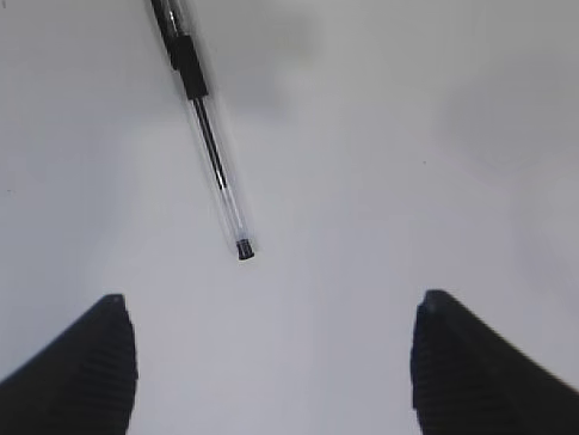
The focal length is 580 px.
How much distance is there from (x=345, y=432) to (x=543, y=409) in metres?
0.25

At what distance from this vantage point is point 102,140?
280 mm

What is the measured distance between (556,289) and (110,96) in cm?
25.7

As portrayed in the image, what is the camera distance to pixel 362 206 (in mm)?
305

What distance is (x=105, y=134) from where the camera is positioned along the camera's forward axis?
0.917 ft

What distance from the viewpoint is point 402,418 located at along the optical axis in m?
0.32

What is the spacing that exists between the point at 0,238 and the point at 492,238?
24.9 cm

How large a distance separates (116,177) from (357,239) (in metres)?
0.13

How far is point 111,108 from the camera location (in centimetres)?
27.9

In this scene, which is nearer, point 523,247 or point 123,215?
point 123,215

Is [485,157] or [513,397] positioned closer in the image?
[513,397]

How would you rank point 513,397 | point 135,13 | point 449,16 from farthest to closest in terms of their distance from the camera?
point 449,16 > point 135,13 > point 513,397

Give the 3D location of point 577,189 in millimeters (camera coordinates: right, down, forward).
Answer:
(157, -16, 326)

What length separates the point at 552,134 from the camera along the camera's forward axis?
0.32 meters

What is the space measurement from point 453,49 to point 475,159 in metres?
0.06

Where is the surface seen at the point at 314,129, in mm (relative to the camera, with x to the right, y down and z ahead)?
(13, -45, 297)

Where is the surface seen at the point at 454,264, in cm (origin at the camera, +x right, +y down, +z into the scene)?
(8.8, 2.5, 31.7)

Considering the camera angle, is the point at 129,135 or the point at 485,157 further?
the point at 485,157

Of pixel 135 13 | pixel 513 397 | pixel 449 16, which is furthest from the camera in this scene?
pixel 449 16

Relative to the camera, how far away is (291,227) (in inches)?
11.81

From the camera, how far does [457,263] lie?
0.32 meters

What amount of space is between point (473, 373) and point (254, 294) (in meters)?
0.21

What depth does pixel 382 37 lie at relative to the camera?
299 mm
